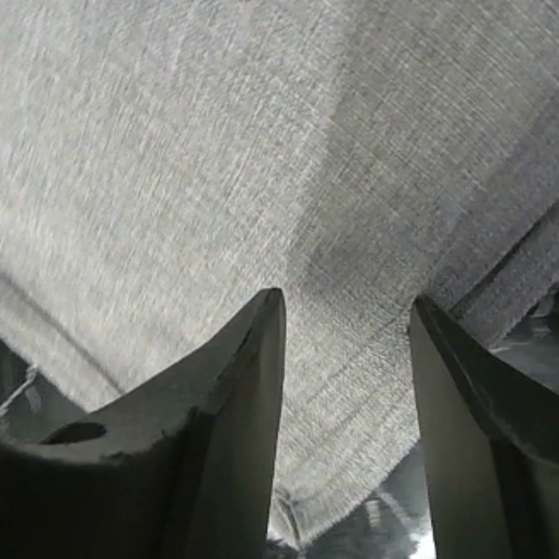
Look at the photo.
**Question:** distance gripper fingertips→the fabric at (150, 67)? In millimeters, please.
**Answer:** approximately 72 mm

